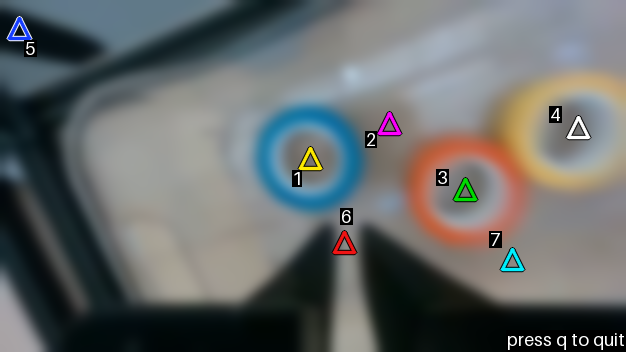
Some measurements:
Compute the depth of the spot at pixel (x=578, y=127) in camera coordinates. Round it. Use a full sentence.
From where the picture was taken, the spot at pixel (x=578, y=127) is about 7 inches away.
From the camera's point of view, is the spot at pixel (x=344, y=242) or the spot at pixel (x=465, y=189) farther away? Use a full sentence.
Between the spot at pixel (x=465, y=189) and the spot at pixel (x=344, y=242), the object deeper in the scene is the spot at pixel (x=344, y=242).
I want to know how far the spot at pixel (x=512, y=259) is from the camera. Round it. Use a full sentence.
The spot at pixel (x=512, y=259) is at a depth of 8 inches.
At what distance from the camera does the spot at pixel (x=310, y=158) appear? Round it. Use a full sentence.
Along the camera's viewing axis, the spot at pixel (x=310, y=158) is 8 inches out.
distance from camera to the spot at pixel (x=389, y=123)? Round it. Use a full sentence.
The image puts the spot at pixel (x=389, y=123) at a depth of 8 inches.
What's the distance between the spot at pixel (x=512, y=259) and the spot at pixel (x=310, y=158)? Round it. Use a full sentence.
The Euclidean distance from the spot at pixel (x=512, y=259) to the spot at pixel (x=310, y=158) measures 6 inches.
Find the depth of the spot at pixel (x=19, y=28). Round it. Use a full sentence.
The distance from the camera to the spot at pixel (x=19, y=28) is 8 inches.
